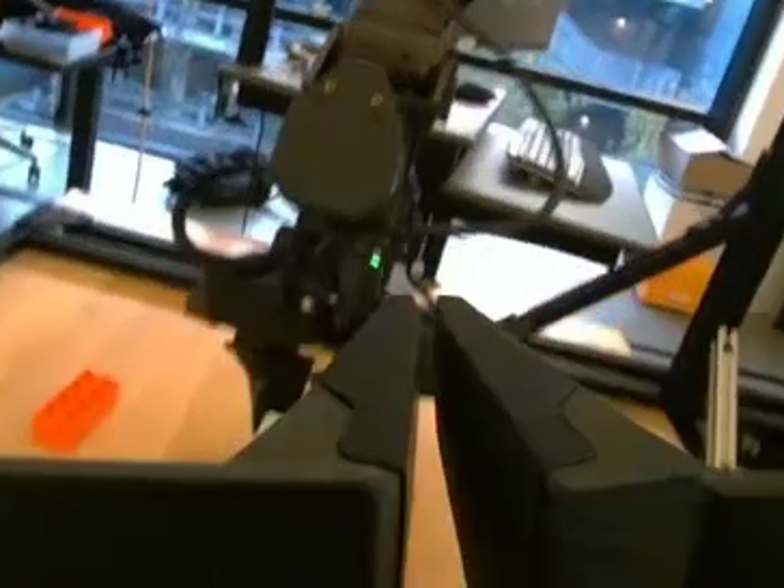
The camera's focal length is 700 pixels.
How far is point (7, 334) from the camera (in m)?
0.603
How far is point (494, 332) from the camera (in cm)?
8.9
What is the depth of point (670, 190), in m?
3.105
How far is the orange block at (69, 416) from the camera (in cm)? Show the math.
Real size ~ 6.7 cm
Opposite edges: (41, 445), (108, 378)
Apparent size = sqrt((108 - 41)**2 + (445 - 378)**2) = 95 px
Depth = focal length * real size / apparent size = 700 * 6.7 / 95 = 49.4 cm
